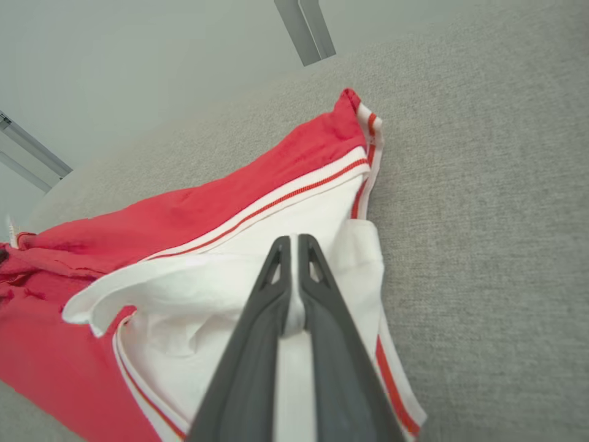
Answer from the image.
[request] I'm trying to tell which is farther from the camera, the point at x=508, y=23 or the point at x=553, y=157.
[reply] point at x=508, y=23
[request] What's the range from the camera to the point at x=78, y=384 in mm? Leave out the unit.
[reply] 170
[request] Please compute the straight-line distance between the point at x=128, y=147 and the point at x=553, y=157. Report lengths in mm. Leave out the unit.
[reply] 490
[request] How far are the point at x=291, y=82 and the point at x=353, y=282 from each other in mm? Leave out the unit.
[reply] 263
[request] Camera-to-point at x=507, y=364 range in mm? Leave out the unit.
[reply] 100
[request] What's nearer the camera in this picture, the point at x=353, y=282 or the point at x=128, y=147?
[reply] point at x=353, y=282
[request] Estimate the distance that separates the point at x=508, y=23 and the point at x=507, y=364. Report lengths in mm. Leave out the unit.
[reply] 238
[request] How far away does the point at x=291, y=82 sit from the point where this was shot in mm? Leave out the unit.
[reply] 322
